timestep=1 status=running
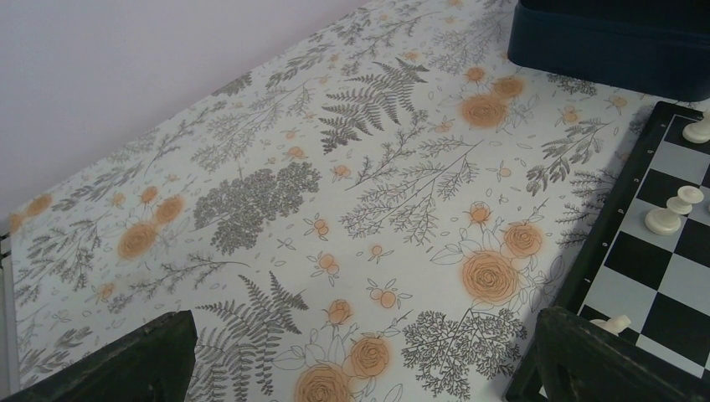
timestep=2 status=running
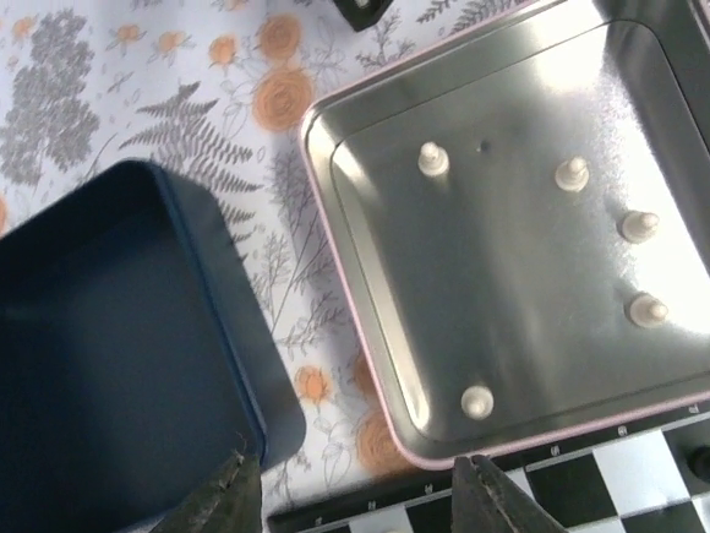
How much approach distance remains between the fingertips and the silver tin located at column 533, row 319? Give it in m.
0.171 m
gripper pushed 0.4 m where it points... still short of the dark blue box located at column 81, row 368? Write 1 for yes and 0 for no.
0
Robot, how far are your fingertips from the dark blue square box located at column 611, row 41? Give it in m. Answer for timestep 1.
0.357 m
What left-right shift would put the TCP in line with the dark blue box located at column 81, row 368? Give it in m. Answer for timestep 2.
left: 0.183 m
